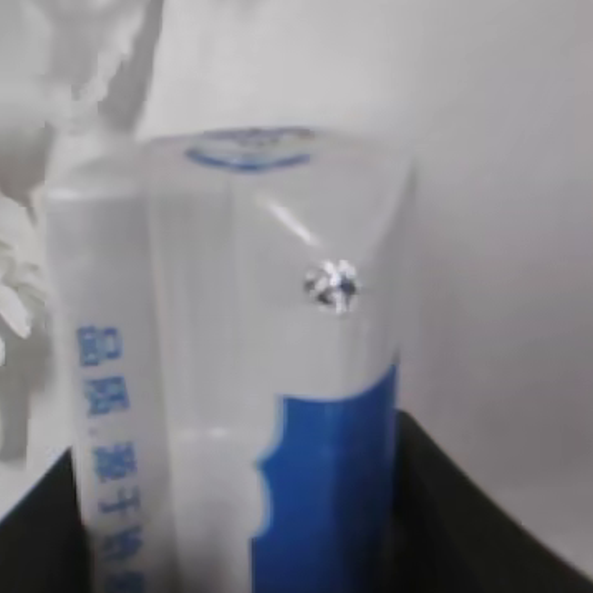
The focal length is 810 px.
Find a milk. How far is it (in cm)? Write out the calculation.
Pixel: (222, 439)
Edges: (74, 443), (395, 408)
Span in the image = √((395 - 74)² + (443 - 408)²) = 323 px
Real span ≈ 3.6 cm
Depth = focal length × real span / span in the image = 810 × 3.6 / 323 = 9.0 cm
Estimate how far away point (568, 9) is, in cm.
19.1
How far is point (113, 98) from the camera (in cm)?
21.1
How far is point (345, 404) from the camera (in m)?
0.084
